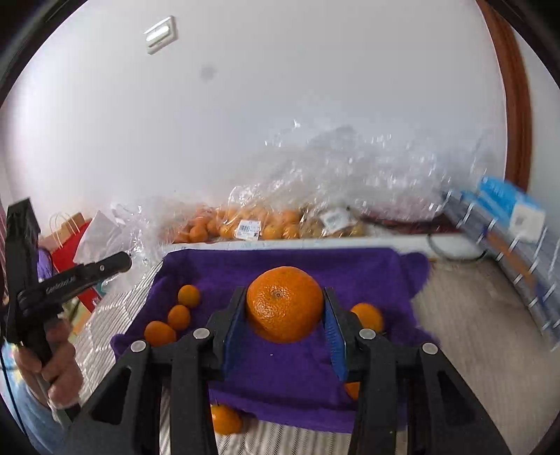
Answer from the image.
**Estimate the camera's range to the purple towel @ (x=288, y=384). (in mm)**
about 169 mm

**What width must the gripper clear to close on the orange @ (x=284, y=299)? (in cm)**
about 4 cm

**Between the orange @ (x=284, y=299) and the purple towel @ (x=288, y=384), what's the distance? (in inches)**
about 5 in

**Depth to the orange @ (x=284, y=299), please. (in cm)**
about 10 cm

